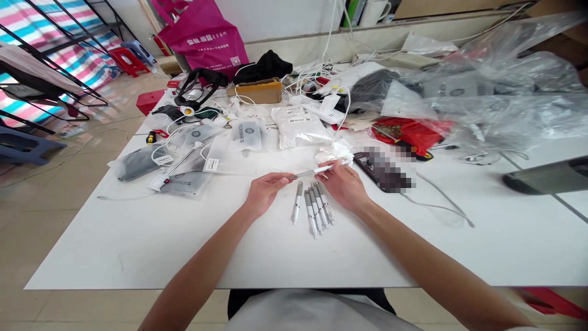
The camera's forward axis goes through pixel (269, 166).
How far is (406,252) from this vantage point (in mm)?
261

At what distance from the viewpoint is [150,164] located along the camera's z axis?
0.458 metres

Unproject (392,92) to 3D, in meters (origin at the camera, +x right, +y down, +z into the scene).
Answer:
(0.396, -0.318, 0.464)

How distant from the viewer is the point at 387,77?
1.469 ft

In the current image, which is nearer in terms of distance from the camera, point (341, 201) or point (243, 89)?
point (341, 201)

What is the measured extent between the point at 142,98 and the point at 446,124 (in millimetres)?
2042

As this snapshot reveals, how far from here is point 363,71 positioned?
537mm

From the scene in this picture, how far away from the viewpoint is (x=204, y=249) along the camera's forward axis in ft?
0.960

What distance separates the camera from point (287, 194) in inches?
15.27

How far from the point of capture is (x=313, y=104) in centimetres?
53.9

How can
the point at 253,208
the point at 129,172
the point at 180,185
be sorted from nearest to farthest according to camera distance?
the point at 253,208
the point at 180,185
the point at 129,172

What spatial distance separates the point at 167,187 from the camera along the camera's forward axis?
0.406 m

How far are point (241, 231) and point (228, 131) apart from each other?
17.12 inches

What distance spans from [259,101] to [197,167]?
458mm

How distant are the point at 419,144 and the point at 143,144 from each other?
87.9 cm

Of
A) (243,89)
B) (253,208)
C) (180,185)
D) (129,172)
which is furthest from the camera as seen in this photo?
(243,89)

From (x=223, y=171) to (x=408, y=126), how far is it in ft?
1.852

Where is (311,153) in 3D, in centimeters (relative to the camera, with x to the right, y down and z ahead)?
(13.6, -6.0, 46.2)

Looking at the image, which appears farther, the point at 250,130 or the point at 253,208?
the point at 250,130

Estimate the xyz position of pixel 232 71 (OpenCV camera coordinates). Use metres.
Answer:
(-0.170, -0.591, 0.671)

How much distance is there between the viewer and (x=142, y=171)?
45.6cm

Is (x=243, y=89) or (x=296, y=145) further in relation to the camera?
(x=243, y=89)

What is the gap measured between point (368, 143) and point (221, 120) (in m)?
0.526
